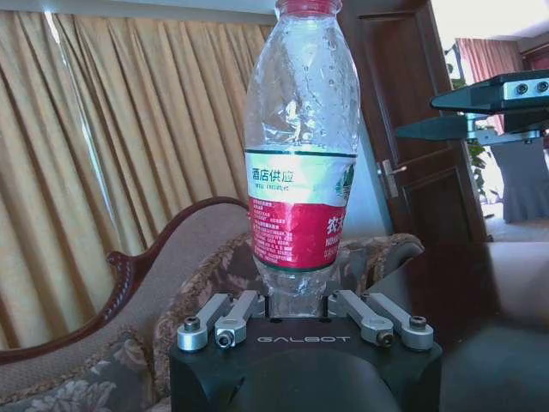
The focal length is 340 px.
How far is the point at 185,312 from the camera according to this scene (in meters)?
1.378

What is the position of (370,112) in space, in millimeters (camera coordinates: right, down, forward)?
(572, -593, 2047)

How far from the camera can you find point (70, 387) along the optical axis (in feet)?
3.776

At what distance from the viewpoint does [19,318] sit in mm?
1697

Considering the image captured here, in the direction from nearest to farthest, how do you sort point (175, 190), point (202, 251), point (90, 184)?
point (202, 251)
point (90, 184)
point (175, 190)

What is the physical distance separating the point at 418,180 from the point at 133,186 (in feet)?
5.922

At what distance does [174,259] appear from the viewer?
1.616 m

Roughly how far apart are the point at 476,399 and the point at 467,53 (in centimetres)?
442.7

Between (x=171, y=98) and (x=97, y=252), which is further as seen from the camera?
(x=171, y=98)

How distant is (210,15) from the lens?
2458 millimetres

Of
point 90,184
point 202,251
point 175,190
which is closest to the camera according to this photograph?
point 202,251

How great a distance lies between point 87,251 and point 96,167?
48.6cm

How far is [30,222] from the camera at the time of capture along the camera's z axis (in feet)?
5.791

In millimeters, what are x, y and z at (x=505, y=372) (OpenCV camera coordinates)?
(261, 184, 380)

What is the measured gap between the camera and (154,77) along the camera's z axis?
2.277m

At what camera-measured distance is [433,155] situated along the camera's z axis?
7.289 ft

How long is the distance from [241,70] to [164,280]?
1842mm

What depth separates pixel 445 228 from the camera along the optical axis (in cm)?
227.9

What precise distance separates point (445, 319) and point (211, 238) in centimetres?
131.3

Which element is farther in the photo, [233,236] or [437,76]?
[437,76]

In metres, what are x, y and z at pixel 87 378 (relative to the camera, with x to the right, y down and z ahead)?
(-0.664, 0.595, 1.181)

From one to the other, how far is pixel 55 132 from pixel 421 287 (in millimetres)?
2016
